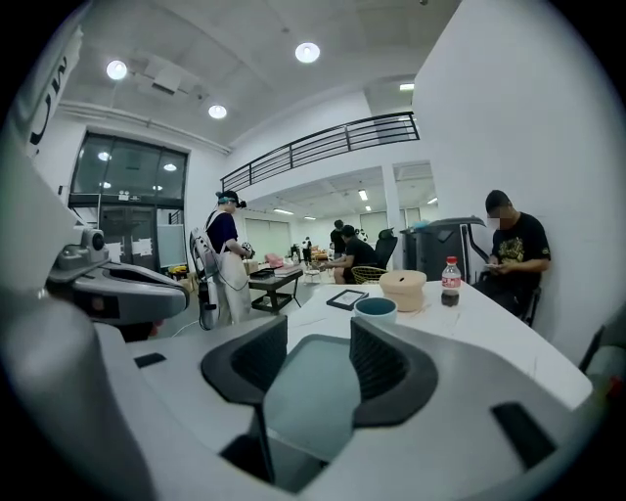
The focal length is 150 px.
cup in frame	Yes
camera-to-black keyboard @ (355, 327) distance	Not in frame
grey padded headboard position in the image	Grey padded headboard not found
